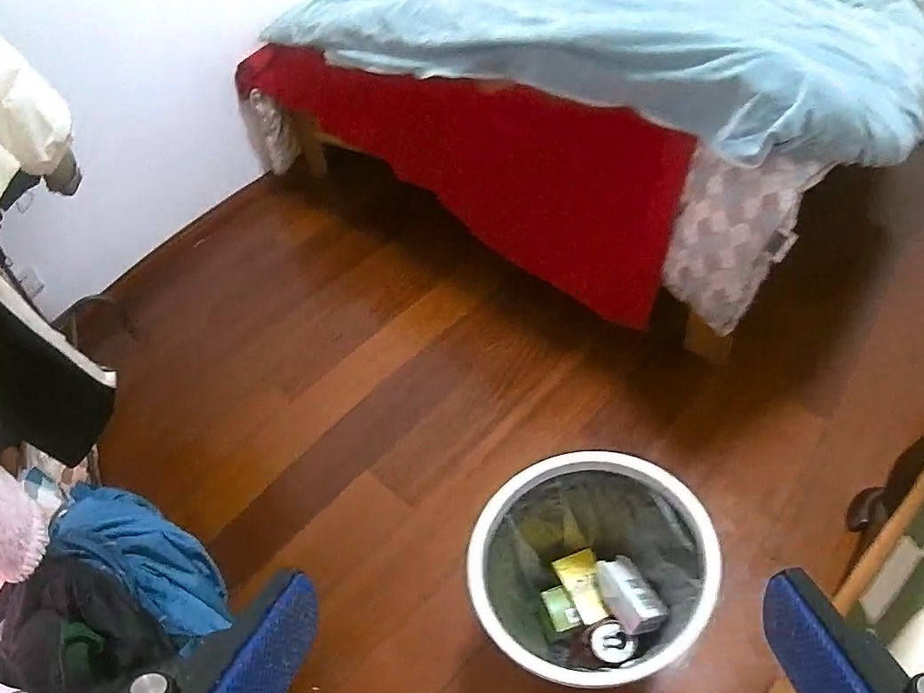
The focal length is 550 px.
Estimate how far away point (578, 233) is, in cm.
88.8
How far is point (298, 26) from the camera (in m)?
1.050
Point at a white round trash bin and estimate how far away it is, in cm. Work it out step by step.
Location: (485, 593)
Edges: (465, 569), (722, 569)
Size in the image = 722 − 465 = 257 px
Physical size ≈ 24.6 cm
Depth = focal length × physical size / size in the image = 550 × 24.6 / 257 = 52.6 cm
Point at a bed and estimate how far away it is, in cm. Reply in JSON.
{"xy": [623, 78], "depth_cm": 62.9}
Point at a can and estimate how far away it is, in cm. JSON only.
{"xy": [611, 644], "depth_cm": 59.6}
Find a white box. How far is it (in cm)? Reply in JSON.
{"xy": [627, 593], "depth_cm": 61.3}
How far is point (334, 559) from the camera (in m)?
0.790
